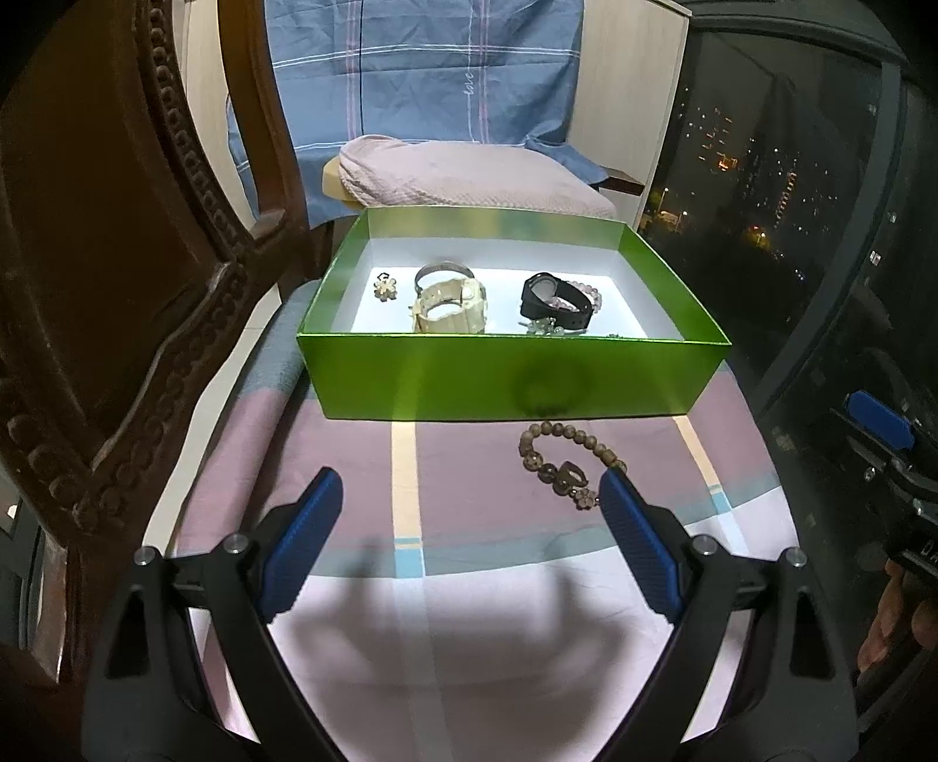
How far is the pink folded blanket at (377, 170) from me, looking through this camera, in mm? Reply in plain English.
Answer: The depth of the pink folded blanket at (377, 170) is 375 millimeters.
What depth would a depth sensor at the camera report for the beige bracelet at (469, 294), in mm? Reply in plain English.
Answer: From where the picture was taken, the beige bracelet at (469, 294) is about 270 millimeters away.
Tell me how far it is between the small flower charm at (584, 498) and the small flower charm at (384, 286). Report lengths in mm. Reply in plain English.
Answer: A string stretched from the small flower charm at (584, 498) to the small flower charm at (384, 286) would measure 245 millimeters.
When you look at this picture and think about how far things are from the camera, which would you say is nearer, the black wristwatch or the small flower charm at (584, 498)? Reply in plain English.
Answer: Between the black wristwatch and the small flower charm at (584, 498), the one more in the foreground is the small flower charm.
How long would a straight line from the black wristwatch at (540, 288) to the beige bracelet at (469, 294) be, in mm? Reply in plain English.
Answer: In the real scene, the black wristwatch at (540, 288) and the beige bracelet at (469, 294) are separated by 82 millimeters, point to point.
